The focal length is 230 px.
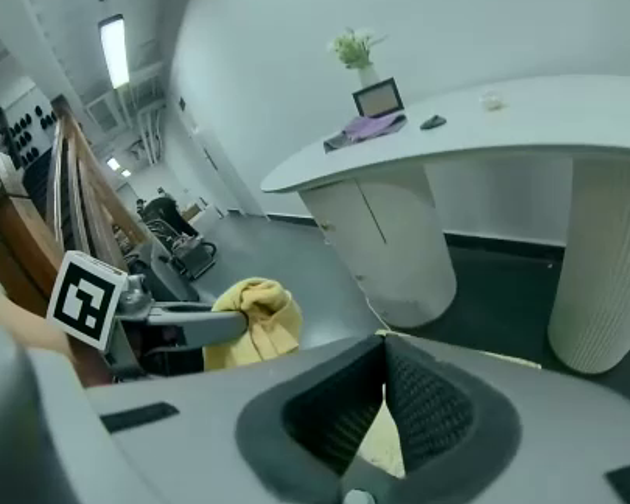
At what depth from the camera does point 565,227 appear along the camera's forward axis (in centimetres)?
55.6

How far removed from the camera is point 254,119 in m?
1.61

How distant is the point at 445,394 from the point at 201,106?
2.90 metres

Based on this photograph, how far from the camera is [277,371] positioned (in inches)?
3.21

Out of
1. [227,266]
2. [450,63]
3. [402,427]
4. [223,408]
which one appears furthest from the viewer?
[227,266]

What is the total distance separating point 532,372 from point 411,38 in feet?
3.03

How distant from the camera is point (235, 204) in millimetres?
3615

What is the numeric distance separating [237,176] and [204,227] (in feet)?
6.75

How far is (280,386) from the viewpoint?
73 mm

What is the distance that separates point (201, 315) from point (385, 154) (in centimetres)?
35.0

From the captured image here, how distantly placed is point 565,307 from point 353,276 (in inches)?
25.58

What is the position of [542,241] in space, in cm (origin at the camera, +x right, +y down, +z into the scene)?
(91.3, -1.4, 66.9)

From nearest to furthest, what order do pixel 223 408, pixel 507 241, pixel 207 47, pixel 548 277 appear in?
pixel 223 408 < pixel 548 277 < pixel 507 241 < pixel 207 47

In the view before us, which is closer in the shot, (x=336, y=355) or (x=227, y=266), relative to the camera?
(x=336, y=355)

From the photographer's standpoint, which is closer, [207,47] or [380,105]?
[380,105]

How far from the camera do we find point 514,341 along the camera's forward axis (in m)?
0.61

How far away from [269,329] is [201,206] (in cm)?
528.0

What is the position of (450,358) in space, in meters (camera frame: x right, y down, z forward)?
(0.047, 0.041, 0.074)

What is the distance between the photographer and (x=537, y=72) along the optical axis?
0.34 m

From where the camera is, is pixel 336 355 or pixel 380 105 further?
pixel 380 105

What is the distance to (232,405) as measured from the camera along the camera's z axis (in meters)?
0.06

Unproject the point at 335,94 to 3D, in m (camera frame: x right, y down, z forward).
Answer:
(0.058, -0.726, 0.950)

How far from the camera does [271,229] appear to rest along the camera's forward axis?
266.1 cm
